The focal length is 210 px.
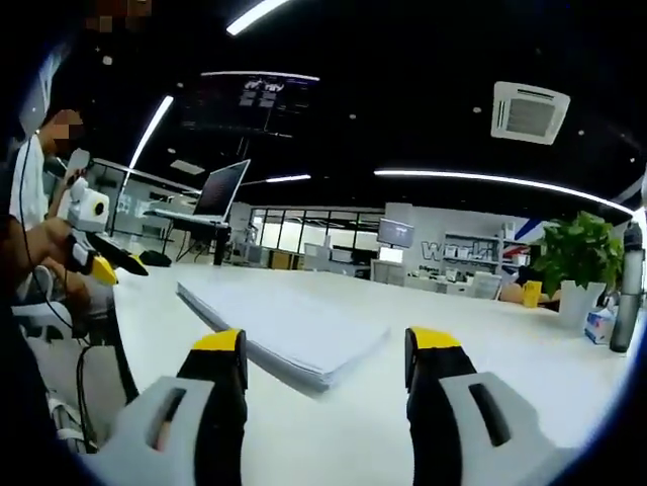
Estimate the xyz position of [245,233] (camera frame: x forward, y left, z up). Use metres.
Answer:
(5.612, 2.191, 0.187)

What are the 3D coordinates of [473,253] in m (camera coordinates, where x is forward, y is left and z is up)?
(4.228, -3.601, -0.326)

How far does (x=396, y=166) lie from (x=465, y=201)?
2.346 meters

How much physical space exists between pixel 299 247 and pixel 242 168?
4957 millimetres

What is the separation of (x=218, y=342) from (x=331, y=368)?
0.315ft

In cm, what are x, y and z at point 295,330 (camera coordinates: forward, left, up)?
(22.4, 3.2, -10.2)

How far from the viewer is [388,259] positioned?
3176mm

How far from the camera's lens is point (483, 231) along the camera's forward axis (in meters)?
4.190

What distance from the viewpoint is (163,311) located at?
0.201m

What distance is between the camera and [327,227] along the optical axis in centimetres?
558.6

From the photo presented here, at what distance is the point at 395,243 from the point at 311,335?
10.351ft

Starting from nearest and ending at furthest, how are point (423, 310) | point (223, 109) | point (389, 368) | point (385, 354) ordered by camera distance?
point (389, 368) → point (385, 354) → point (423, 310) → point (223, 109)

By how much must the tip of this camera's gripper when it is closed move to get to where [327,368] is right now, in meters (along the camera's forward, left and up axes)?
(0.016, 0.009, -0.043)

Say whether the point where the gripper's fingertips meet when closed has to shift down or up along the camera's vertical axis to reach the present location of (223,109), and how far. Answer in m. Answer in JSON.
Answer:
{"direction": "up", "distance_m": 0.600}

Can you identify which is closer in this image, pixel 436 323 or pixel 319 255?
pixel 436 323

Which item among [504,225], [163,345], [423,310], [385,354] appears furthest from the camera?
[504,225]

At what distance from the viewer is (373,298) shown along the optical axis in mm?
655

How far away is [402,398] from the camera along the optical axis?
13.1cm

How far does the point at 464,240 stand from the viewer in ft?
14.436

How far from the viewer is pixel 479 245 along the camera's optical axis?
164.70 inches

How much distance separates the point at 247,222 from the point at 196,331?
5.827m

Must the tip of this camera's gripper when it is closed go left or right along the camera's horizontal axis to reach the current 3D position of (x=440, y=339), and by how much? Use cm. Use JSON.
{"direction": "right", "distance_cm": 4.3}

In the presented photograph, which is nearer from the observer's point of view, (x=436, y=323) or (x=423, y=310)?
(x=436, y=323)

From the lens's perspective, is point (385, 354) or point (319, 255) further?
point (319, 255)

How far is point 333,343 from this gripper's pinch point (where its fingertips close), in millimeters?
89

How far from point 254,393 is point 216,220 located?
63.5cm

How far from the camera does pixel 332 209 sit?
18.879ft
